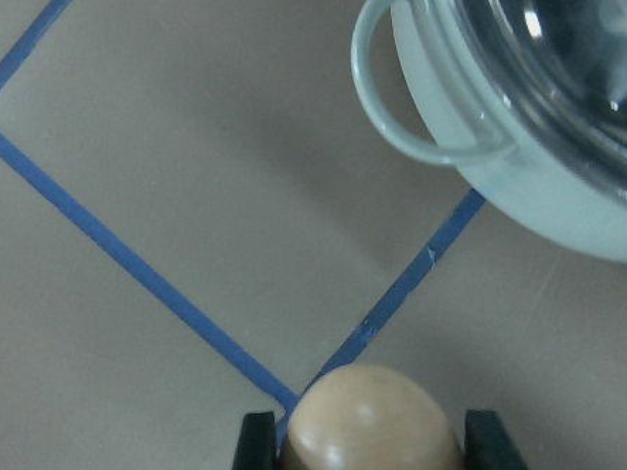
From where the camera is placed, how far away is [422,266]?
1.121 feet

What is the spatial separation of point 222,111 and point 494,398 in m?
0.207

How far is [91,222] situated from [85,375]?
0.266ft

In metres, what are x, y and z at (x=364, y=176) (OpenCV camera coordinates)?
(0.027, -0.031, 0.344)

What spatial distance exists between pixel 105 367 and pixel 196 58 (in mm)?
171

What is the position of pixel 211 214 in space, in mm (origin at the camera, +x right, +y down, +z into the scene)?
(-54, -11, 348)

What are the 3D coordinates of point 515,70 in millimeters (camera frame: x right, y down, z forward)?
(71, -58, 226)

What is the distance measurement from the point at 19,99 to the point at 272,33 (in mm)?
142

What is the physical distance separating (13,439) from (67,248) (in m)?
0.105

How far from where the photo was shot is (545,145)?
226mm

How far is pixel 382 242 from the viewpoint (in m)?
0.343

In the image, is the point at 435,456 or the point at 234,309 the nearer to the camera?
the point at 435,456

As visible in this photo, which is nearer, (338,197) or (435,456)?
(435,456)

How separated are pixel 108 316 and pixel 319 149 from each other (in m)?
0.143

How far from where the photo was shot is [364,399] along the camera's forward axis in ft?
0.474

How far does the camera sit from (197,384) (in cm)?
34.8

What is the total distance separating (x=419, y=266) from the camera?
34.2 cm

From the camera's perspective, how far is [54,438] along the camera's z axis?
351 mm

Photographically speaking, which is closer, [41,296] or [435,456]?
[435,456]

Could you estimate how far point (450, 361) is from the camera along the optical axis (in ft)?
1.119

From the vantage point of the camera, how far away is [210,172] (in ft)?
1.142
